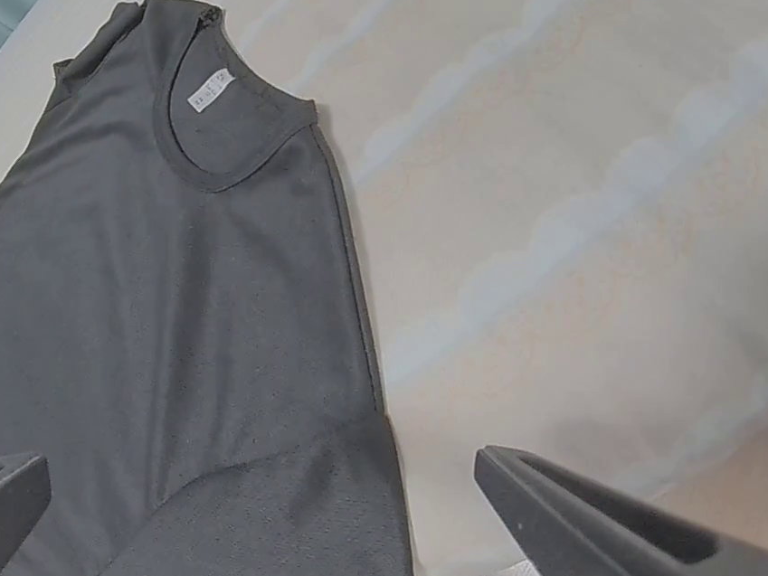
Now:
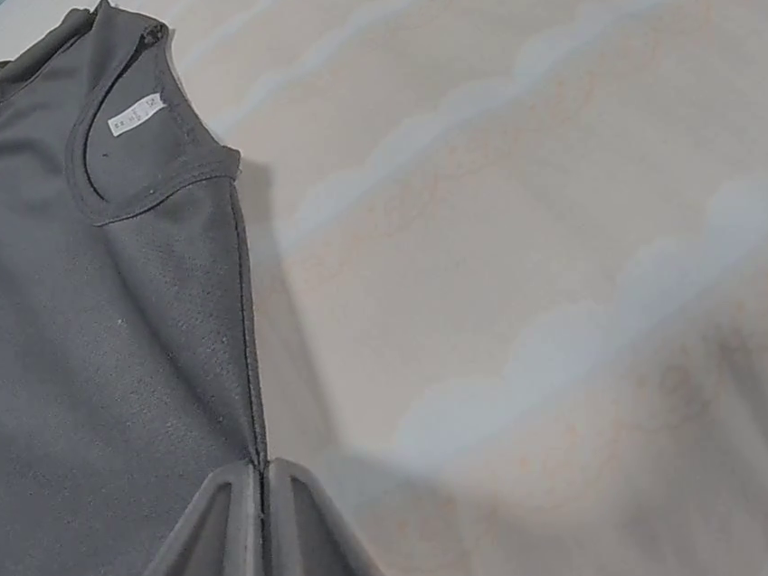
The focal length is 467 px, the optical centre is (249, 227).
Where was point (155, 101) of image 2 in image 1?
[224, 76]
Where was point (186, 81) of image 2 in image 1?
[248, 56]
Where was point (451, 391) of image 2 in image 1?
[493, 266]
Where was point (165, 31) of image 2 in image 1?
[218, 13]
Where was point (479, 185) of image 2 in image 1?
[500, 116]
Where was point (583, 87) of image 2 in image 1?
[576, 29]
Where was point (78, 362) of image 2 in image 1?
[199, 295]
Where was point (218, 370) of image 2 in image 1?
[318, 277]
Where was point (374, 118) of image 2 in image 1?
[413, 72]
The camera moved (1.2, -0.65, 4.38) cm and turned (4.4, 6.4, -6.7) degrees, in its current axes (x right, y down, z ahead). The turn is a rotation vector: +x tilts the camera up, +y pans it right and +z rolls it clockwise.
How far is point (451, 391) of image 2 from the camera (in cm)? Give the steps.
In image 1: (493, 266)
Lens distortion: too large to triangulate
Depth: about 9.8 cm
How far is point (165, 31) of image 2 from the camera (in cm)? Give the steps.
In image 1: (218, 13)
Lens distortion: too large to triangulate
Depth: about 29.2 cm
